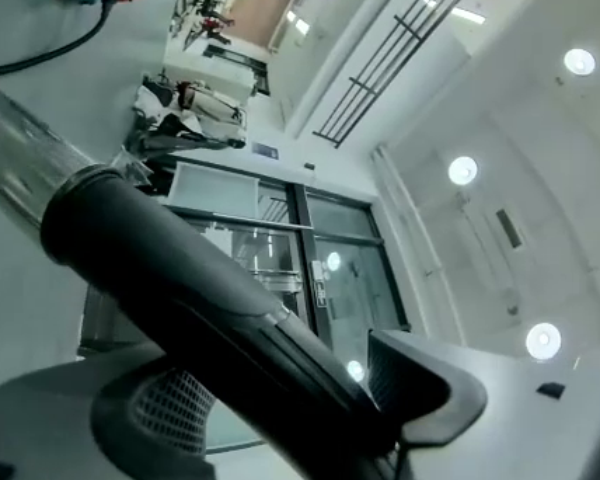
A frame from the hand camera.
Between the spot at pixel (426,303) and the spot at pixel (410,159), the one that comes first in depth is the spot at pixel (426,303).
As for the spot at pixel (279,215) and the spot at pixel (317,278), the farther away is the spot at pixel (279,215).
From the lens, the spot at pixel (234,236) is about 2.74 metres away.
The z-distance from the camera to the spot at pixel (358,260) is 3.79 metres.
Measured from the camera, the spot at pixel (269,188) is 3.60 metres away.
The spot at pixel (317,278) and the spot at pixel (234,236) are 1.26 metres apart.
